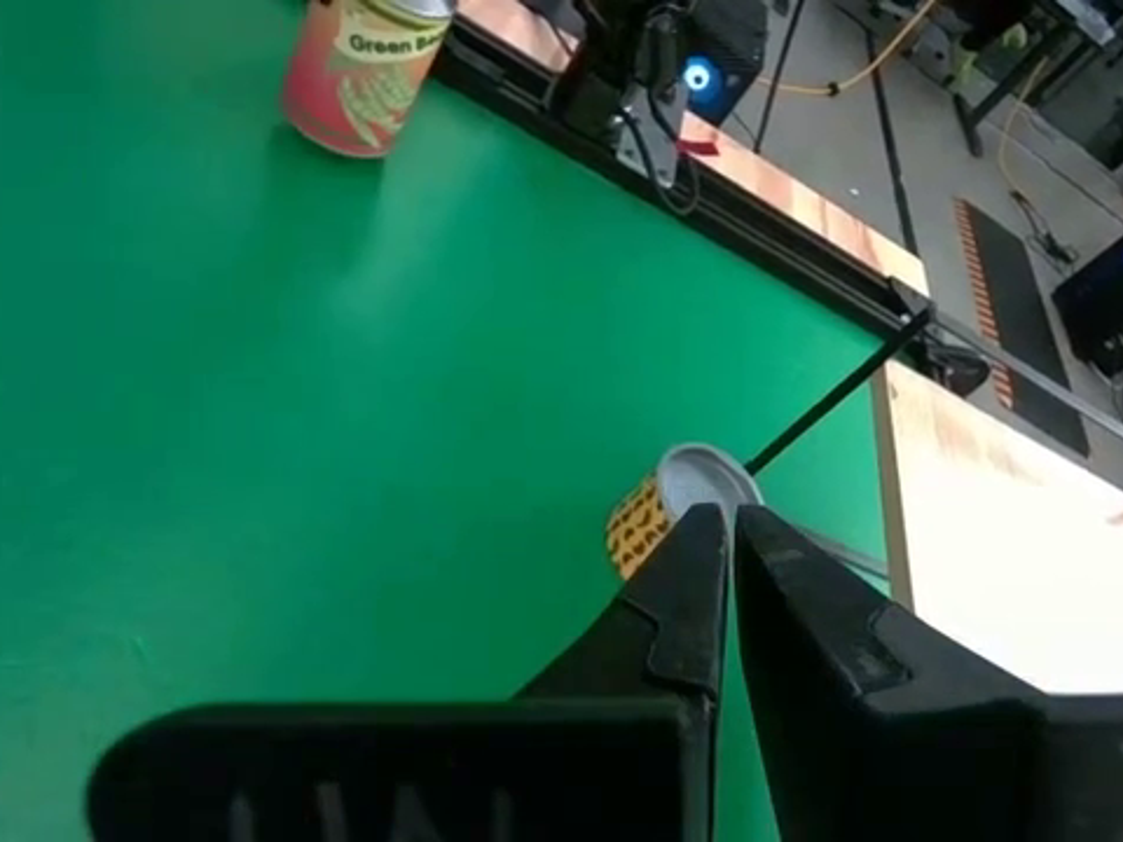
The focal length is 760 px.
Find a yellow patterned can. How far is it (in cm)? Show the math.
Location: (700, 475)
Edges: (607, 534), (742, 469)
Apparent size = √((742 − 607)² + (534 − 469)²) = 150 px
Physical size ≈ 7.9 cm
Depth = focal length × physical size ÷ apparent size = 760 × 7.9 ÷ 150 = 40.0 cm
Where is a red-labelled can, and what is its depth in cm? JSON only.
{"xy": [373, 38], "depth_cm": 39.7}
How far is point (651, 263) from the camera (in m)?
0.582
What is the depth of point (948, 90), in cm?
453.0
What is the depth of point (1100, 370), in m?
3.251
